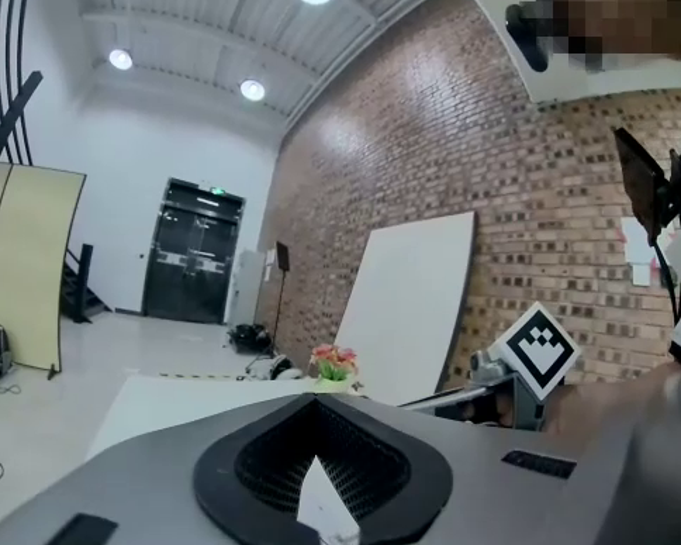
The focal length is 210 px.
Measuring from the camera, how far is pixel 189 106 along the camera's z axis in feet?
12.675

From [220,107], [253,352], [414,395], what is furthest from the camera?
[220,107]

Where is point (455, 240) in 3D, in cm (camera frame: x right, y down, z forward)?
(69.8, -20.2, 124.3)

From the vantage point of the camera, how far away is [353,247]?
2147 mm

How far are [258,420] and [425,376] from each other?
1164mm

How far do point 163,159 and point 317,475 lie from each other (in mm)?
6040

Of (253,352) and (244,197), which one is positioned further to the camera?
(244,197)

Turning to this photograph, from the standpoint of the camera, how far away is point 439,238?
4.371 feet

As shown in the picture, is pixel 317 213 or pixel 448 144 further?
pixel 317 213

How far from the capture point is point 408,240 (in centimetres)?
152.8

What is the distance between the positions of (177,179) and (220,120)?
199.0cm

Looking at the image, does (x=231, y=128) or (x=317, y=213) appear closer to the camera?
(x=317, y=213)

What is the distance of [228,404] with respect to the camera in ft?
1.586

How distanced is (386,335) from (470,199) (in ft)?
3.454

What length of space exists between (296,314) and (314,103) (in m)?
4.559

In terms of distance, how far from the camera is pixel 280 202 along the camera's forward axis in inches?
170.11

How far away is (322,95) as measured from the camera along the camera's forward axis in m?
3.821

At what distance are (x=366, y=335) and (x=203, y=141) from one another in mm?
5811

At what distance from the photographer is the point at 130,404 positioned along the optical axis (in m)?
0.314

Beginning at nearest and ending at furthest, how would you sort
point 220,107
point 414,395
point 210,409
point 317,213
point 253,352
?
point 210,409
point 414,395
point 317,213
point 253,352
point 220,107

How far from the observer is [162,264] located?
3.808m

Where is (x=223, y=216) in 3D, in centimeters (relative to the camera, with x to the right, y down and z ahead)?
(-282.3, -142.7, 465.6)

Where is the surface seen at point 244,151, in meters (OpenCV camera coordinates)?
(-2.432, -3.242, 4.875)
